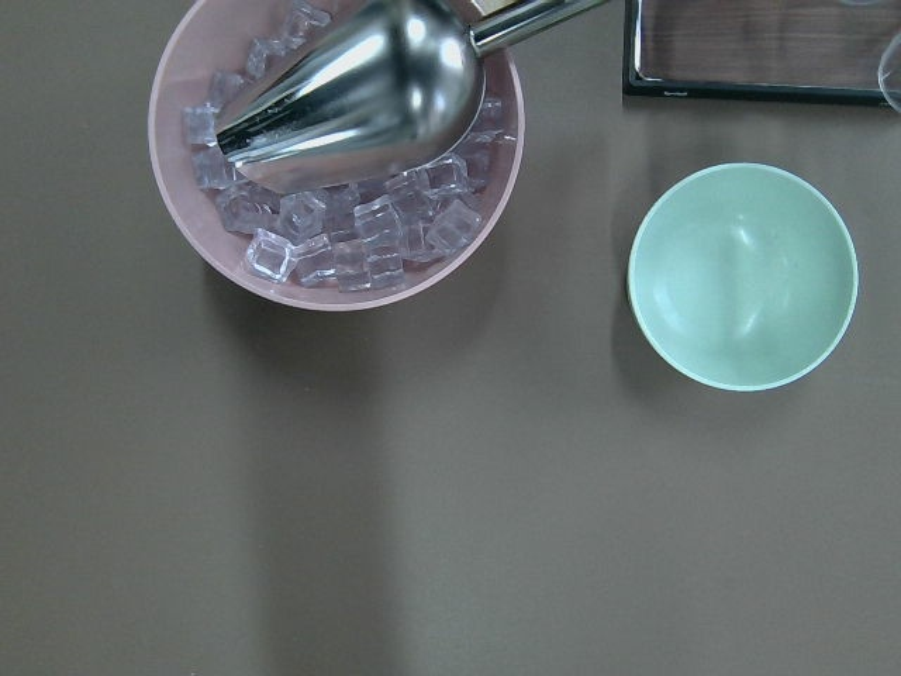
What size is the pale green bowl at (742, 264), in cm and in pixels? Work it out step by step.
True size ≈ 13.6 cm
Edges: (628, 276), (858, 276)
Size in pixels = 858 - 628 = 230 px
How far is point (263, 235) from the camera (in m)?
0.375
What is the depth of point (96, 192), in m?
0.439
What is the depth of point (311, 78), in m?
0.334
